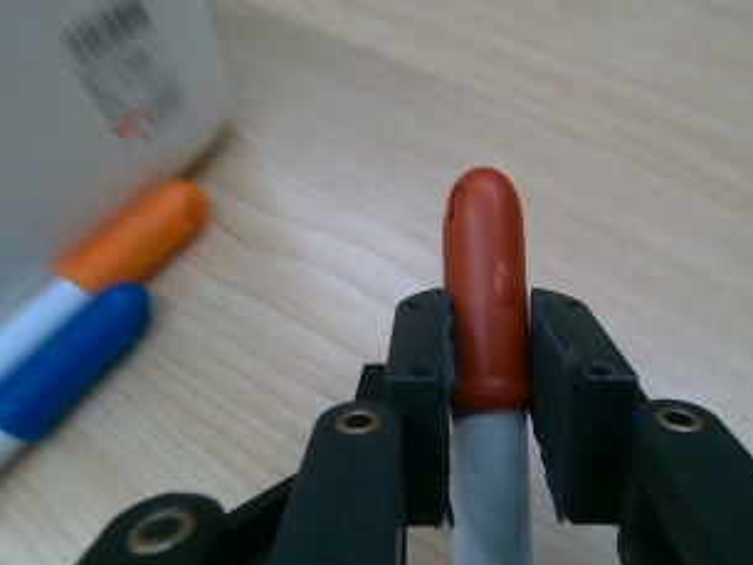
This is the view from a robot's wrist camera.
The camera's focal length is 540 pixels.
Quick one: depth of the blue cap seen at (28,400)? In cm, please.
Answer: 13.2
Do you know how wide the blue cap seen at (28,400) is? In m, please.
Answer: 0.016
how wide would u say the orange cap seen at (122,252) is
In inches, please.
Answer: 0.8
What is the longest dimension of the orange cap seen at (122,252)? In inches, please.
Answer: 1.7
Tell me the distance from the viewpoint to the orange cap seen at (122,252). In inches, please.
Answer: 6.2
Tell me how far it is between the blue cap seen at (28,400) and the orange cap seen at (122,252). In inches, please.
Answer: 1.8
